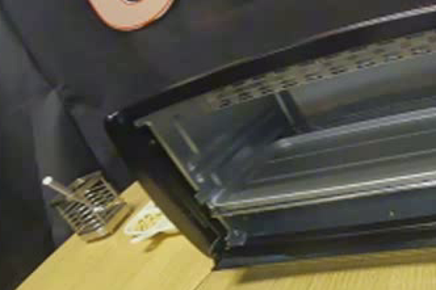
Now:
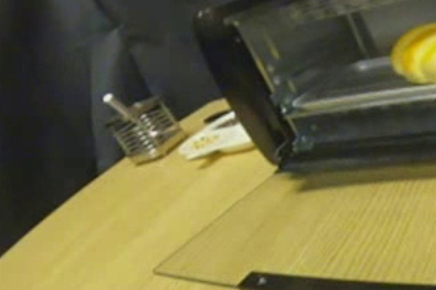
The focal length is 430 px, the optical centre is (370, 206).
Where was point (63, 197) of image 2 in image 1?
[23, 265]
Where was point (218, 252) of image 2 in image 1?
out of view
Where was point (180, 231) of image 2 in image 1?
out of view
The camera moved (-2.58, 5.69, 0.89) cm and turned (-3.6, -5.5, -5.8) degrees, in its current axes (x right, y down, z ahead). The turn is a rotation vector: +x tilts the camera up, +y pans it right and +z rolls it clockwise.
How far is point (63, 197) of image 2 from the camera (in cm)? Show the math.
Same point in image 1: (23, 265)
Lens distortion: too large to triangulate
Estimated depth ≈ 87.8 cm
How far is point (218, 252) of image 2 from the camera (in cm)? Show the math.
Same point in image 1: out of view, so can't triangulate
Estimated depth ≈ 31.5 cm
